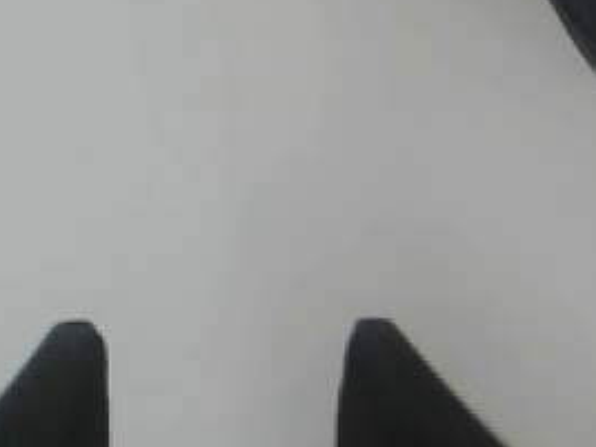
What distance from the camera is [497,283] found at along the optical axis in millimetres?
387

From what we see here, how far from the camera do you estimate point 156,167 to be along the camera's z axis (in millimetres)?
426

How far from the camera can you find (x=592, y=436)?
0.36 meters

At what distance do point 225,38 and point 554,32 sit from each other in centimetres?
13.2

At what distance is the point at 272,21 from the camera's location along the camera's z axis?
17.92 inches

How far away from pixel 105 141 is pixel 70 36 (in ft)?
0.20

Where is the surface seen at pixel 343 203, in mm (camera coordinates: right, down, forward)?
(17, -8, 409)

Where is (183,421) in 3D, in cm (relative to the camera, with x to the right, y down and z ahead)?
(-3.9, 6.6, 37.6)

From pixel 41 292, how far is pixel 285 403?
0.334 ft

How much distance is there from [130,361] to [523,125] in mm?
169

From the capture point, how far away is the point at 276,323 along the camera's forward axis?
389 mm

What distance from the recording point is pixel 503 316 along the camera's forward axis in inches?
15.02

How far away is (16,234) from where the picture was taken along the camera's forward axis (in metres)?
0.42

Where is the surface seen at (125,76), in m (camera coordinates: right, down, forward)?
(-0.072, -0.061, 0.450)

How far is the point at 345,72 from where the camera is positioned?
1.438ft

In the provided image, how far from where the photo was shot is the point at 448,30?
44.3 centimetres

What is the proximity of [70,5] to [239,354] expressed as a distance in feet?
0.61

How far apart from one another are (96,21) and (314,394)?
19.4 centimetres
